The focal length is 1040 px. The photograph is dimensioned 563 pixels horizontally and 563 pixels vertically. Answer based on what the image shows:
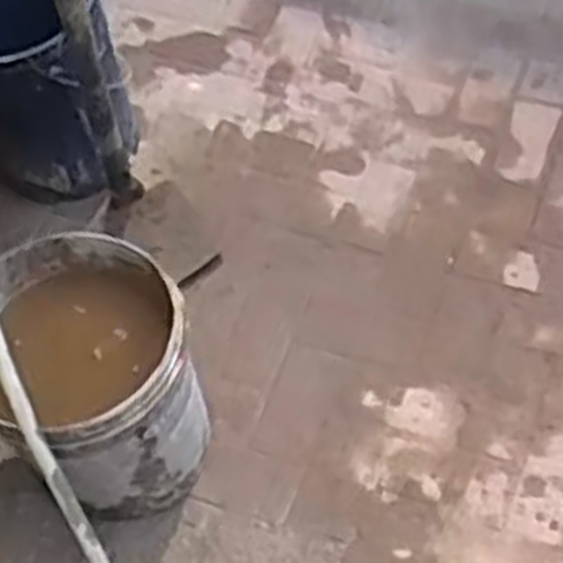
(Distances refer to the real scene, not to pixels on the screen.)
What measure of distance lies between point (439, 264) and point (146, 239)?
57.0 cm

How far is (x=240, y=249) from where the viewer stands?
2.00 meters

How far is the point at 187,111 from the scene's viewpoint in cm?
228.7

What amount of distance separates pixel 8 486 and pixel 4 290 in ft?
1.34

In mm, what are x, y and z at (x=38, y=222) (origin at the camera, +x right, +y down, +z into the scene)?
(-496, -118, 2165)

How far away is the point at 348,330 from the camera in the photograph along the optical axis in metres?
1.85

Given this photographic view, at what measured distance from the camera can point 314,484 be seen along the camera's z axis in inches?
67.20

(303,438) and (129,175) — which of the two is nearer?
(303,438)

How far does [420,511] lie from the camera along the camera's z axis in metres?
1.65

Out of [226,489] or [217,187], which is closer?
[226,489]

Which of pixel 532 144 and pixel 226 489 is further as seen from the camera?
pixel 532 144

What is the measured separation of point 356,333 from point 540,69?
767 mm

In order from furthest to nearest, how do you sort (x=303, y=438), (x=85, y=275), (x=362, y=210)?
(x=362, y=210)
(x=303, y=438)
(x=85, y=275)

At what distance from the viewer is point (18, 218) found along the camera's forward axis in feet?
7.12

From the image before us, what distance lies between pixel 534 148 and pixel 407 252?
35.3 centimetres

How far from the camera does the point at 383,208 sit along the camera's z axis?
6.674 feet

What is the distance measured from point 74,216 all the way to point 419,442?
0.86 m

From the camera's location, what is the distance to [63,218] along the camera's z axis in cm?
211.8

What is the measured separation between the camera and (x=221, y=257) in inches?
78.58

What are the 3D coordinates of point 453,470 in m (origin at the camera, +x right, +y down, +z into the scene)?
(0.284, 0.313, 1.695)

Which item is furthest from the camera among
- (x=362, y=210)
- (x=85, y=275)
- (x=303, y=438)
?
(x=362, y=210)

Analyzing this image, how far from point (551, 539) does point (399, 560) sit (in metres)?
0.24

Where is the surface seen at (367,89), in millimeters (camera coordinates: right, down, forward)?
(181, -402, 2221)
